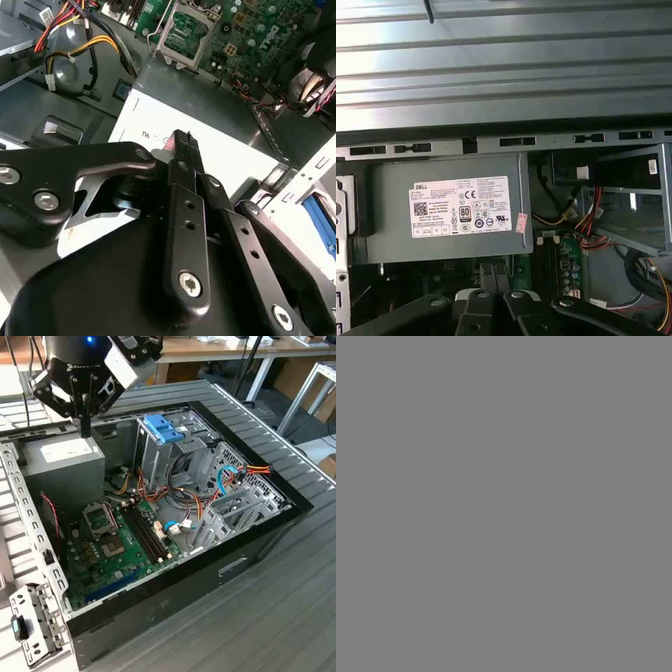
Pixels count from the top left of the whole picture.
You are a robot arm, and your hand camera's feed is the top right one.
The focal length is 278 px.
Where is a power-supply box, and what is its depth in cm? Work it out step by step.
Location: (447, 206)
Edges: (373, 212), (528, 202)
Size in the image = sqrt((528 - 373)^2 + (212 - 202)^2) = 155 px
Physical size: about 12.1 cm
Distance from the camera = focal length * physical size / size in the image = 278 * 12.1 / 155 = 21.7 cm
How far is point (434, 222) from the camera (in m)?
0.21
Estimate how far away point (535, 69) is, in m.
0.38
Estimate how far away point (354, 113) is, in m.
0.38
